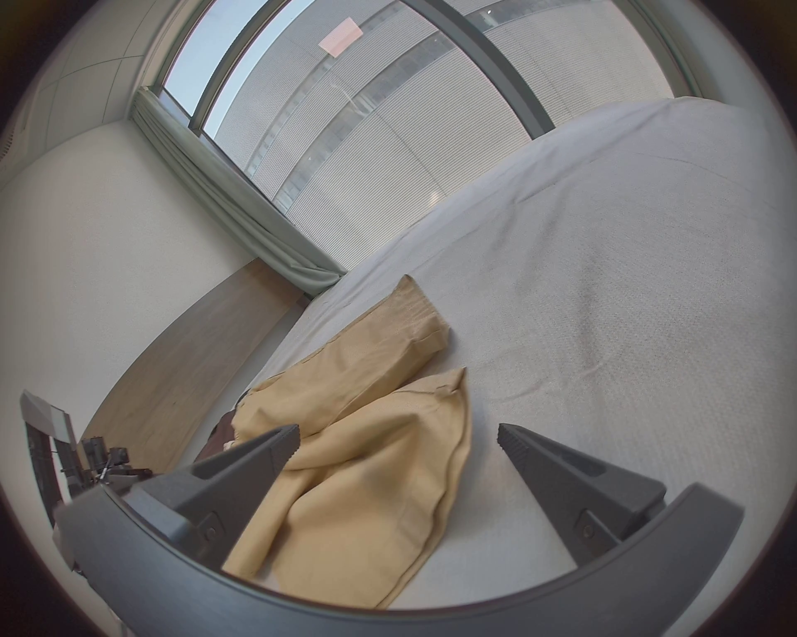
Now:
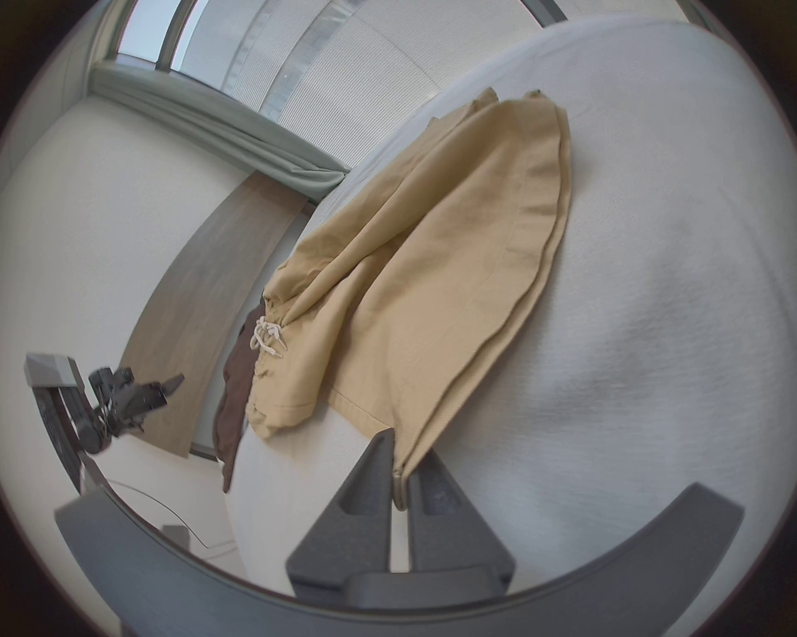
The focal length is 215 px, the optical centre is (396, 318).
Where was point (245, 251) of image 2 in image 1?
[235, 337]
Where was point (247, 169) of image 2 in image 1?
[251, 254]
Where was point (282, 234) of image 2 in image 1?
[272, 326]
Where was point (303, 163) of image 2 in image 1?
[303, 259]
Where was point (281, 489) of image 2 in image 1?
out of view
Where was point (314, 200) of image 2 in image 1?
[309, 295]
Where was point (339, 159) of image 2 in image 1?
[336, 259]
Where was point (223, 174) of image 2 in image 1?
[229, 252]
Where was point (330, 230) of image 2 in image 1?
[281, 422]
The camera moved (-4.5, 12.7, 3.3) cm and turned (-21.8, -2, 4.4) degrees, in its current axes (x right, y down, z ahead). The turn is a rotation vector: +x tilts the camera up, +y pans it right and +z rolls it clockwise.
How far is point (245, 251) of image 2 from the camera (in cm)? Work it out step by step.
In image 1: (235, 337)
Lens distortion: too large to triangulate
Depth by eye: about 90.3 cm
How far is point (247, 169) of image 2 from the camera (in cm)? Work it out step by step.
In image 1: (251, 254)
Lens distortion: too large to triangulate
Depth by eye: about 96.0 cm
